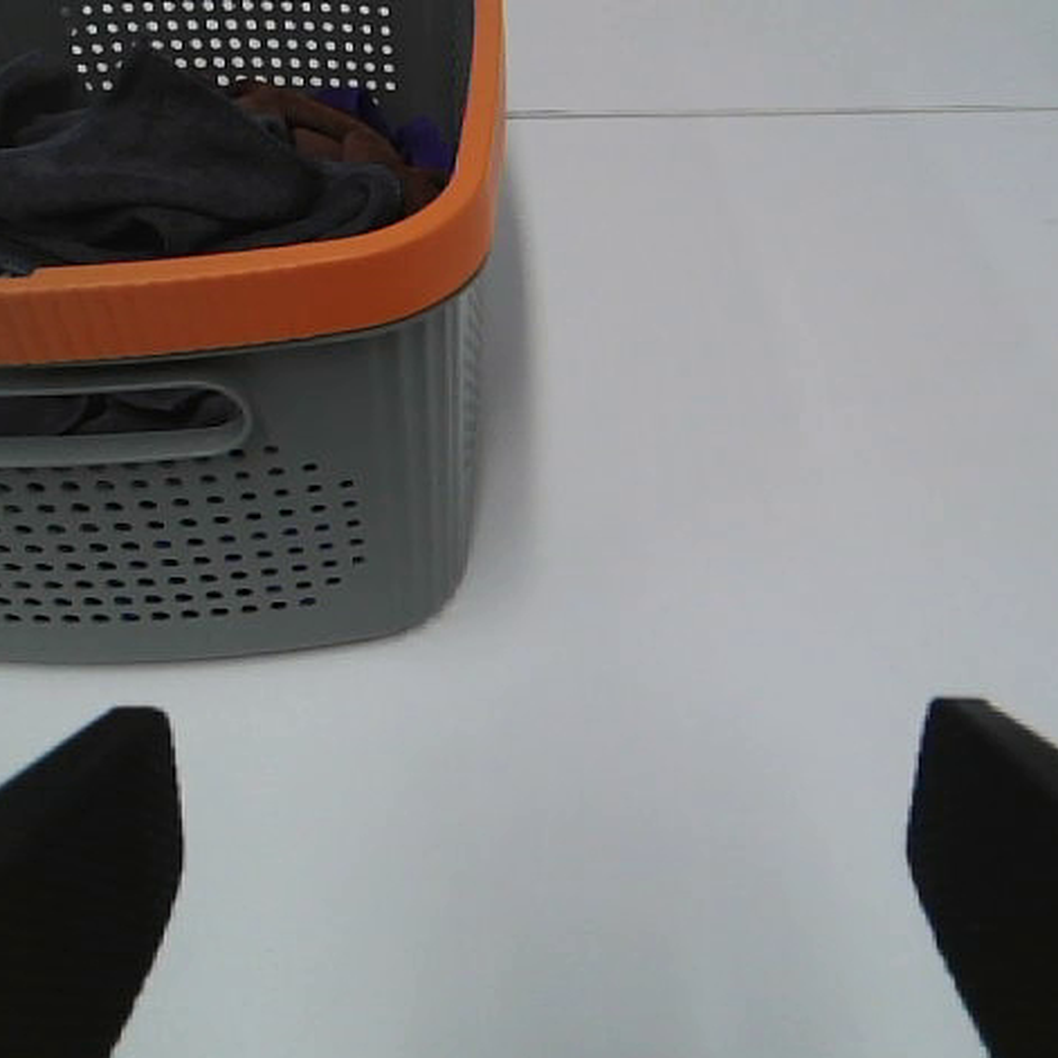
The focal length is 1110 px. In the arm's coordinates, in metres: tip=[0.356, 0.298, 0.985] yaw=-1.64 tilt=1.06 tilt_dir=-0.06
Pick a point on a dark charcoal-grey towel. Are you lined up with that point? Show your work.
Dark charcoal-grey towel: pixel (124, 169)
Spot straight below the gripper: below the picture
Gap right in the picture ≈ -0.166 m
Gap up in the picture ≈ 0.332 m
Picture right, in the arm's axes = (cos(yaw), sin(yaw)) = (cos(-1.64), sin(-1.64)) = (-0.069, -0.998)
Picture up, in the arm's axes = (-sin(yaw), cos(yaw)) = (0.998, -0.069)
Move = gap right × picture right + gap up × picture up = -0.166 × (-0.069, -0.998) + 0.332 × (0.998, -0.069) = (0.343, 0.143) m
New position = tip + move = (0.356, 0.298) + (0.343, 0.143) = (0.699, 0.441) m
Distance to move = √(0.343² + 0.143²) = 0.372 m
Lined up (within 0.02 m)? 0.372 ≥ 0.02, so no
